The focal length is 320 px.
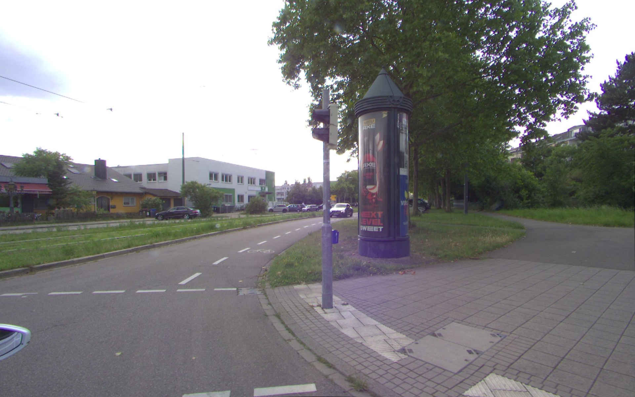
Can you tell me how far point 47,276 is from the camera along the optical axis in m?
6.70

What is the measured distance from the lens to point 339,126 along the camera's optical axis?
4630 mm

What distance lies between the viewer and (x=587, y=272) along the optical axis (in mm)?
7301

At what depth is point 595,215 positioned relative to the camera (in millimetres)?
20884

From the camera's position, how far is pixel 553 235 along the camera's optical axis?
15.2m

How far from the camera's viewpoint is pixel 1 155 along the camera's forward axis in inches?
1522

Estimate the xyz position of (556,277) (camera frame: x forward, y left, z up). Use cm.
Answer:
(693, -510, -150)

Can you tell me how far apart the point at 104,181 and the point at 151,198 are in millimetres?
7911

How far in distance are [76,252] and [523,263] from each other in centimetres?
1221

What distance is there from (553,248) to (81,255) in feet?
47.7

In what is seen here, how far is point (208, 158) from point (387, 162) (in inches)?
2108

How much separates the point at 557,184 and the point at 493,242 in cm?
2602

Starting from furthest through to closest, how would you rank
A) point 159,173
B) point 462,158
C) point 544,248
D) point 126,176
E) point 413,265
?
point 159,173 > point 126,176 > point 462,158 > point 544,248 > point 413,265

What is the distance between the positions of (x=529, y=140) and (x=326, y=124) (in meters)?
13.8

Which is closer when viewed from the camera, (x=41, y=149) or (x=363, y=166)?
(x=363, y=166)

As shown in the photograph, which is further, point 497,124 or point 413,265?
point 497,124

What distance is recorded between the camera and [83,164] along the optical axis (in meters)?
47.6

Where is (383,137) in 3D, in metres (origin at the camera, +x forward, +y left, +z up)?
(9.05, -1.83, 1.80)

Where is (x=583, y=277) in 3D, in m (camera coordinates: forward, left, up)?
(6.95, -5.67, -1.49)

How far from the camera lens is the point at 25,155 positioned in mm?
33549

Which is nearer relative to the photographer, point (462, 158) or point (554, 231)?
point (554, 231)

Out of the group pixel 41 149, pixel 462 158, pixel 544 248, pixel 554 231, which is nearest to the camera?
pixel 544 248

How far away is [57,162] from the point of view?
108 ft
